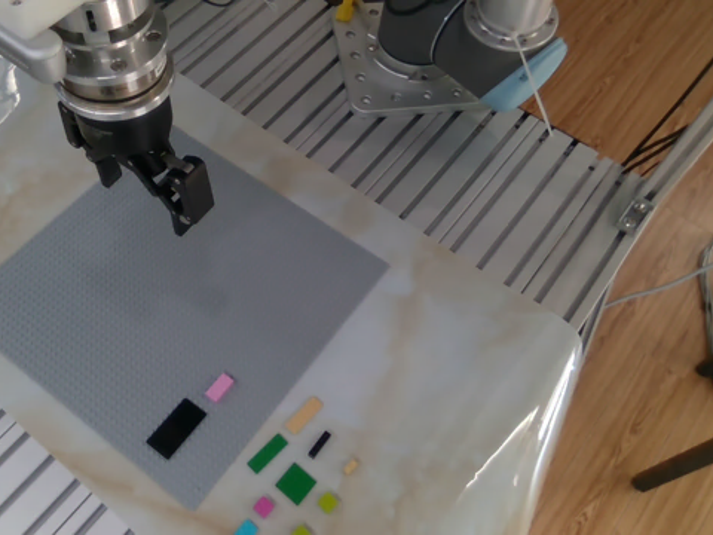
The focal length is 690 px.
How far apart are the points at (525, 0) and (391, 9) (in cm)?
22.1
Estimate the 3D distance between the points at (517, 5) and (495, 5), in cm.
2.7
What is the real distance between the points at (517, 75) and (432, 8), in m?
0.149
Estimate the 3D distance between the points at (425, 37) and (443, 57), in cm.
3.6
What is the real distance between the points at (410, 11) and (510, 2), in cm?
17.1
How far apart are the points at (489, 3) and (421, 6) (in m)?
0.127
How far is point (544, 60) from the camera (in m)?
0.842
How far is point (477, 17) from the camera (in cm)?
83.6
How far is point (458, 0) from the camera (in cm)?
89.2
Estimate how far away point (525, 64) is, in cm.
84.6
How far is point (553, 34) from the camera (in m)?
0.833
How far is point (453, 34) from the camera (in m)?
0.893
